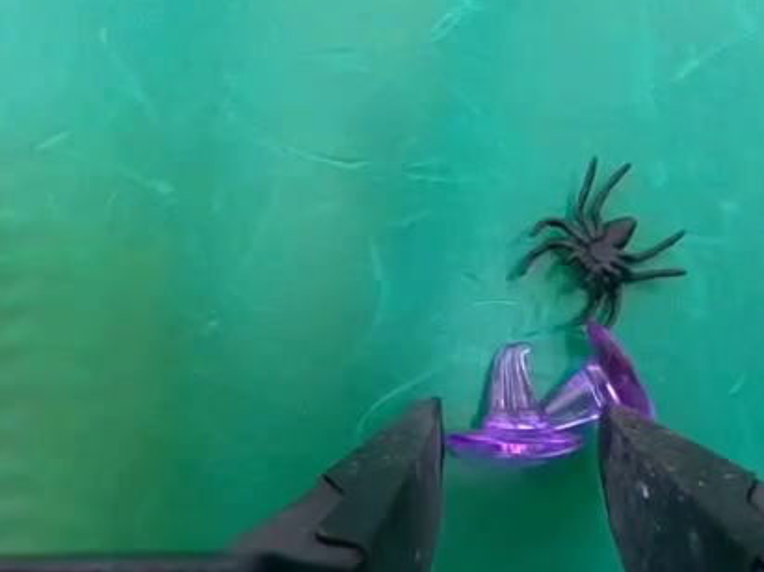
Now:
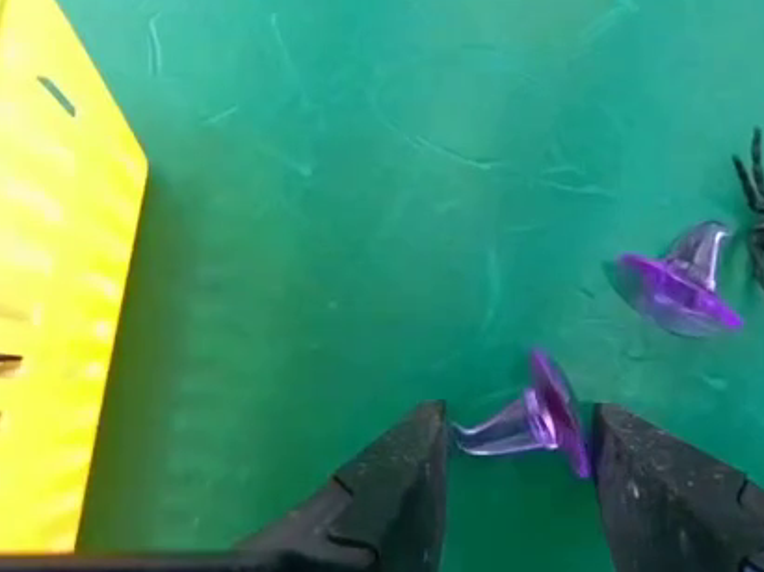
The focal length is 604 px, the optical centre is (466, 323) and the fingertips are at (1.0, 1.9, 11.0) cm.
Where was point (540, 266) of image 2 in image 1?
[422, 256]
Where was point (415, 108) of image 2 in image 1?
[273, 111]
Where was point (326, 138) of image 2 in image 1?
[180, 149]
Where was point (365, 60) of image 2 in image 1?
[213, 68]
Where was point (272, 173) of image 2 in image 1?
[123, 191]
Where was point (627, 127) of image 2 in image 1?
[487, 114]
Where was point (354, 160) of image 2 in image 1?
[214, 170]
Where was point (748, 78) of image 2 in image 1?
[590, 61]
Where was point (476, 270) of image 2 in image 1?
[361, 265]
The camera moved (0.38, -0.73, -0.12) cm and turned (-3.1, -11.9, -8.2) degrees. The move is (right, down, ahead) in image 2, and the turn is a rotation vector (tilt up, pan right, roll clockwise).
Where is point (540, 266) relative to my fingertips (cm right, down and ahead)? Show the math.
In image 1: (422, 256)
Lens distortion: small
With the camera's turn undone = (422, 256) rotated by (3.1, 11.9, 8.2) degrees = (560, 225)
Disparity in y = 225 − 266 = -41 px
Pixels from centre = 225 − 323 = -98 px
Depth = (focal length × move down − pixels from centre × move ahead) ÷ disparity = (604 × (-0.73) − (-98) × (-0.12)) ÷ (-41) = (-440.92 − 11.76) ÷ (-41) = -452.68 ÷ (-41) = 11.0 cm
Right of the camera = (x − centre x) × depth ÷ focal length = (540 − 466) × 11.0 ÷ 604 = 1.3 cm
Down from the camera = (y − centre y) × depth ÷ focal length = (266 − 323) × 11.0 ÷ 604 = -1.0 cm
Offset = (right, down, depth) − fingertips = (1.3, -1.0, 11.0) − (1.0, 1.9, 11.0) = (0.3, -2.9, 0.0) cm
Would closing now pinch that exact spot? no
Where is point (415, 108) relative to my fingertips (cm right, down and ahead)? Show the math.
In image 1: (273, 111)
Lens distortion: small
With the camera's turn undone = (273, 111) rotated by (3.1, 11.9, 8.2) degrees = (435, 66)
Disparity in y = 66 − 108 = -42 px
Pixels from centre = 66 − 323 = -257 px
Depth = (focal length × move down − pixels from centre × move ahead) ÷ disparity = (604 × (-0.73) − (-257) × (-0.12)) ÷ (-42) = (-440.92 − 30.84) ÷ (-42) = -471.76 ÷ (-42) = 11.2 cm
Right of the camera = (x − centre x) × depth ÷ focal length = (415 − 466) × 11.2 ÷ 604 = -0.9 cm
Down from the camera = (y − centre y) × depth ÷ focal length = (108 − 323) × 11.2 ÷ 604 = -4.0 cm
Offset = (right, down, depth) − fingertips = (-0.9, -4.0, 11.2) − (1.0, 1.9, 11.0) = (-1.9, -5.9, 0.2) cm
Would closing now pinch that exact spot? no
